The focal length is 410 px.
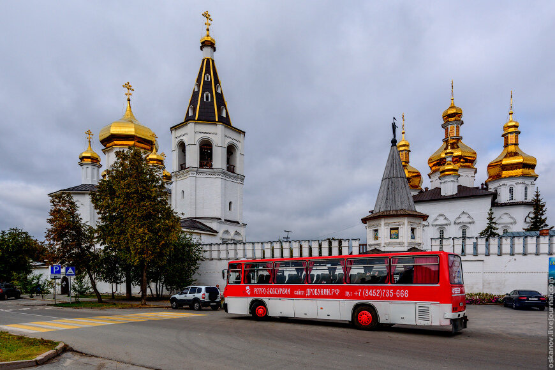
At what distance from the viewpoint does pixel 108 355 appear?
9711 millimetres

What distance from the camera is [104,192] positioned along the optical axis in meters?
26.9

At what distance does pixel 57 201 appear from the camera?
26.6 meters

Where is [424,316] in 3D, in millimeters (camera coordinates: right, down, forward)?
(4813, 4291, 13297)

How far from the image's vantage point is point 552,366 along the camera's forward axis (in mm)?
8484

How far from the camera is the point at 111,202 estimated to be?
26344 mm

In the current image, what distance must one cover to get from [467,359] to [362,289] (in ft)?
18.5

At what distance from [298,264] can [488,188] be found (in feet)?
152

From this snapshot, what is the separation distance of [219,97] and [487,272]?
29.1 m

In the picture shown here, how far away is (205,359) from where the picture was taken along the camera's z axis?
29.9 feet

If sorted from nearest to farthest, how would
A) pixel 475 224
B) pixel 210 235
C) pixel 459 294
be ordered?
pixel 459 294, pixel 210 235, pixel 475 224

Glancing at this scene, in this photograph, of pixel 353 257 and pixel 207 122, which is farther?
pixel 207 122

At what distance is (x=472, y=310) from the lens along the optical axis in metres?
22.1

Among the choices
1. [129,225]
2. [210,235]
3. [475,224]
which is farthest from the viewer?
[475,224]

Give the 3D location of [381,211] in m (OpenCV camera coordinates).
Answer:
(6.84, 1.74, 26.66)

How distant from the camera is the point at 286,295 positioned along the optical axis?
54.9ft

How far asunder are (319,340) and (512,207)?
1845 inches

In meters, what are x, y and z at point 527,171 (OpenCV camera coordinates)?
(30.83, -1.69, 50.03)

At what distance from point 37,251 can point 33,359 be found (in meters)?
24.8

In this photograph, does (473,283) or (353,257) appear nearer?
(353,257)

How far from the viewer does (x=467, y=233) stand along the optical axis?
49.3 meters

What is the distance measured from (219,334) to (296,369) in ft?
16.8

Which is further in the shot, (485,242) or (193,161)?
(193,161)
